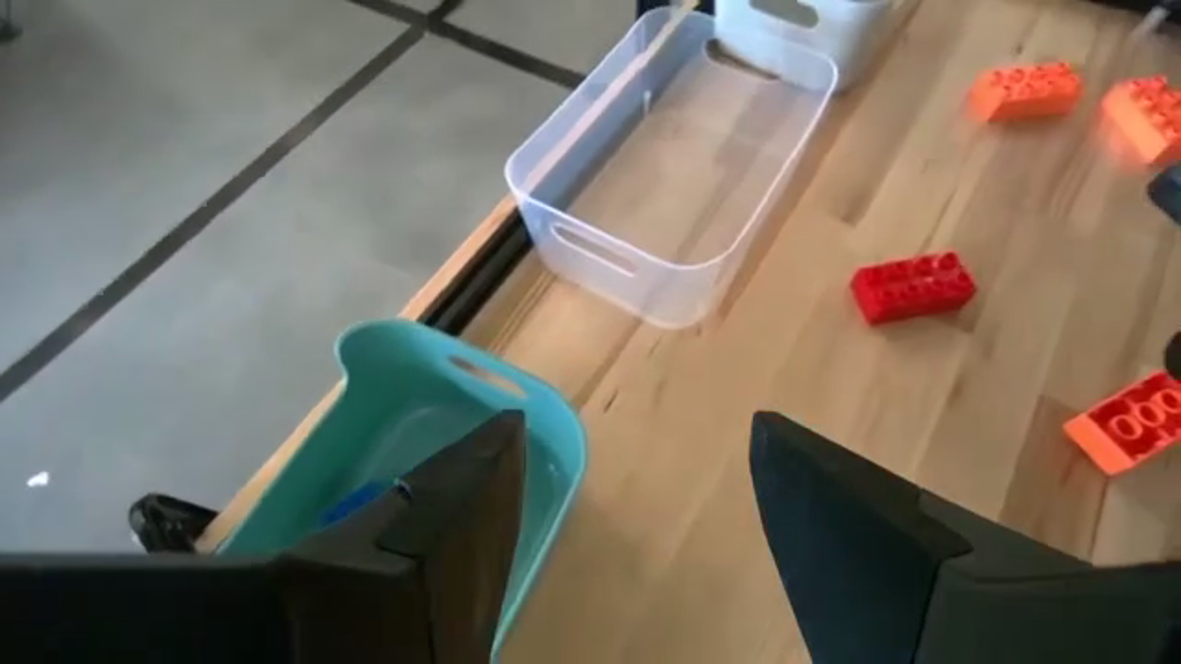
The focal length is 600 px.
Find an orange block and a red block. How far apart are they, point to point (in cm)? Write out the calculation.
Orange block: at (1026, 91), depth ~ 43.7 cm
Red block: at (916, 286), depth ~ 36.4 cm
Gap across the image ~ 19.5 cm
Depth gap = 43.7 - 36.4 = 7.3 cm
Distance = sqrt(gap across the image**2 + depth gap**2) = sqrt(19.5**2 + 7.3**2) = 20.8 cm
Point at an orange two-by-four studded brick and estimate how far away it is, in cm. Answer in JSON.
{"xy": [1141, 104], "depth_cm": 42.3}
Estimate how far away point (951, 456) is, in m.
0.332
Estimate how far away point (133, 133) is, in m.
1.722
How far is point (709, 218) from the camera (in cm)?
42.2
